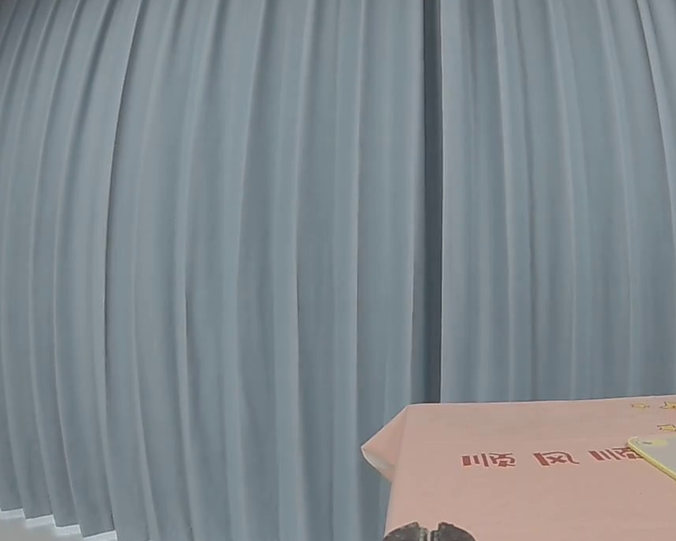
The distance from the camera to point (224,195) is 57.0 inches.
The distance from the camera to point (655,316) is 44.0 inches.
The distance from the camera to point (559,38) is 49.5 inches.
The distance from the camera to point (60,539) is 54.0 inches.
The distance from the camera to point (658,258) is 44.5 inches.
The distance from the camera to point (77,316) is 59.3 inches.
